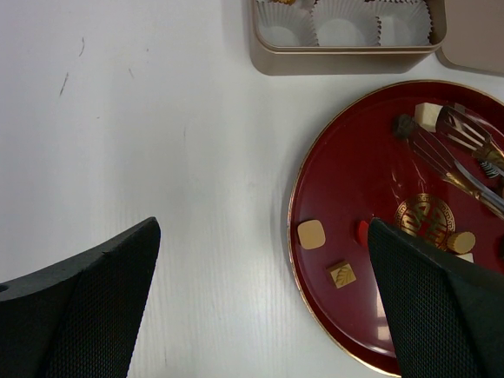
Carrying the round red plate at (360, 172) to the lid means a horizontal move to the right in the frame.
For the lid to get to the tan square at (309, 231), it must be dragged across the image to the left.
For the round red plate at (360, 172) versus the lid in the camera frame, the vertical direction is down.
